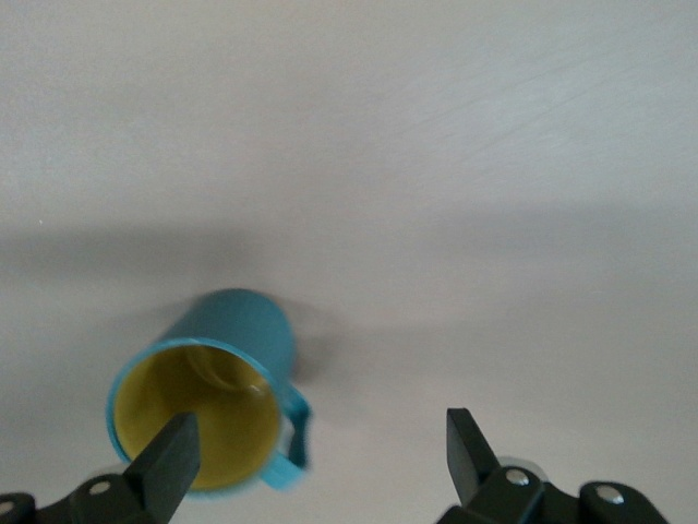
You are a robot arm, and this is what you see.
Ignoring sideways offset, the teal cup at pixel 224,377 is ahead of the fingertips along the tool axis by 0.128 meters.
Taken left-right from the claw, the teal cup at pixel 224,377 is located 0.077 meters to the left.
